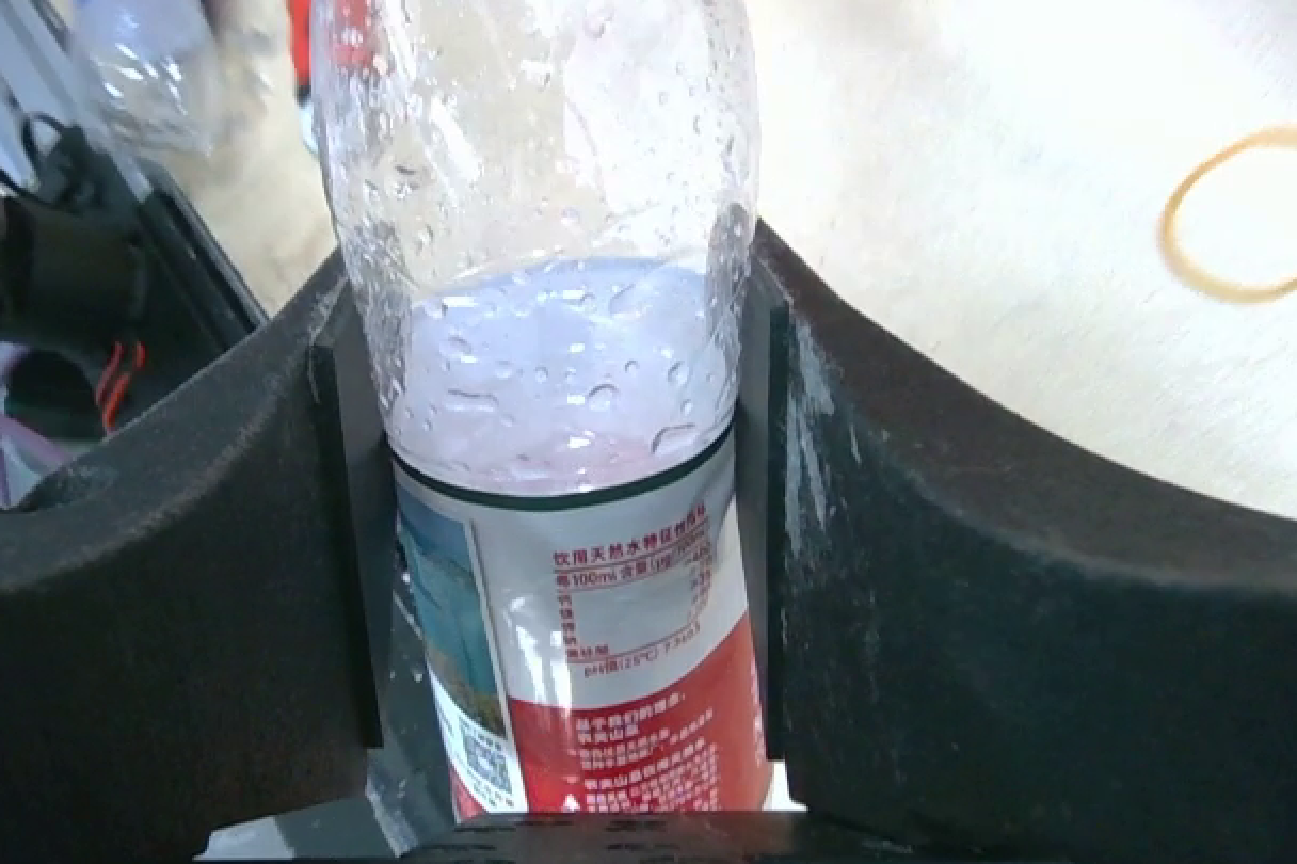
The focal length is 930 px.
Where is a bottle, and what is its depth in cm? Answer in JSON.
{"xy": [536, 88], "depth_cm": 10.6}
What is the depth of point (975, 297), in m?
0.283
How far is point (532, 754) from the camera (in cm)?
12.1
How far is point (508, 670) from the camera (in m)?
0.118
